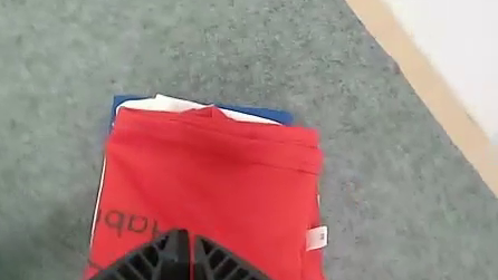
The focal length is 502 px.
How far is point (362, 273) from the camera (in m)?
0.397
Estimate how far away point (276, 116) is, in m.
0.415
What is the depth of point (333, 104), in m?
0.459
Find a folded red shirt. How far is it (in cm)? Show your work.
Location: (214, 186)
Endpoints: (102, 183), (318, 223)
Apparent span = √((318 - 102)² + (223 - 183)²) = 220 px
Real span ≈ 14.9 cm
Distance = focal length · real span / apparent span = 502 · 14.9 / 220 = 34.0 cm
